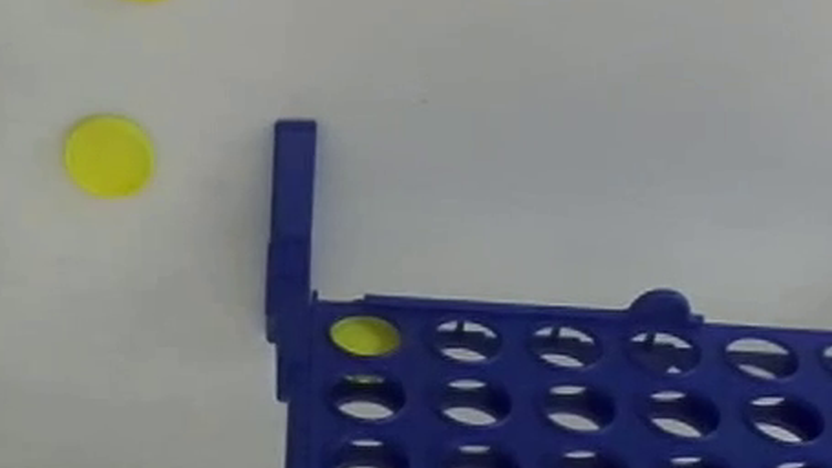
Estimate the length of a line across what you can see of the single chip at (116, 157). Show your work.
Real size ~ 3.3 cm
Edge pixels: (63, 157), (154, 157)
Size in the image = 154 - 63 = 91 px
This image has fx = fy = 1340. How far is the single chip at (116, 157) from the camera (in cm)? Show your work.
Distance = focal length * real size / size in the image = 1340 * 3.3 / 91 = 48.6 cm
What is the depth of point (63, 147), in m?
0.489
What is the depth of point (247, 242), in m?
0.517
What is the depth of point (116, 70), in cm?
46.8
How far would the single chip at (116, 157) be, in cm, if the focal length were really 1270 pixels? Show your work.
Distance = focal length * real size / size in the image = 1270 * 3.3 / 91 = 46.1 cm
